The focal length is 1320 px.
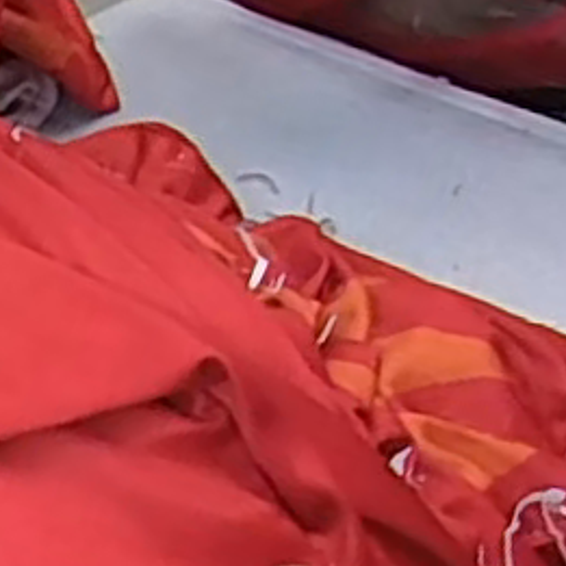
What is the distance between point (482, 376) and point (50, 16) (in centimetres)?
24.3

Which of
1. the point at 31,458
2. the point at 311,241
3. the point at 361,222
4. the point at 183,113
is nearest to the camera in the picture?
the point at 31,458

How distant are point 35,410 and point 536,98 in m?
0.340

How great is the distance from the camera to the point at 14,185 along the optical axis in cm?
33.8

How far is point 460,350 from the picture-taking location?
419 millimetres

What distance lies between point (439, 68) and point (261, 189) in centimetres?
12.0

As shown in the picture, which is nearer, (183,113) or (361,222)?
(361,222)

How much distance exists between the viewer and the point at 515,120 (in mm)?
544

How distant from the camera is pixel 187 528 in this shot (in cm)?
29.0

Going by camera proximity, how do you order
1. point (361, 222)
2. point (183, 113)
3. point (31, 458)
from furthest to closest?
point (183, 113) → point (361, 222) → point (31, 458)

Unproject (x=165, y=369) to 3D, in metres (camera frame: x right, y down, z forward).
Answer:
(-0.026, 0.019, 0.291)

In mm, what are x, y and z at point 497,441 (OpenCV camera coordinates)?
(65, 48, 404)

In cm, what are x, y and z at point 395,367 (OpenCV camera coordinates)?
(3.5, 2.6, 40.8)

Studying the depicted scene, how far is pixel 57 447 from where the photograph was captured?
0.285 m

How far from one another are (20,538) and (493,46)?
368 mm

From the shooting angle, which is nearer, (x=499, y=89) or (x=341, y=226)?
(x=341, y=226)

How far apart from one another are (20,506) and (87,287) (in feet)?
0.192

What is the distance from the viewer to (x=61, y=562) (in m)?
0.276

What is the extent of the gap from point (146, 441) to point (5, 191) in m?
0.082

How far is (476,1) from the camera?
59.2 centimetres

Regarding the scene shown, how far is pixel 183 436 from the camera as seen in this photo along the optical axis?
29.8 cm

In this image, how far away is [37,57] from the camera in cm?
52.2
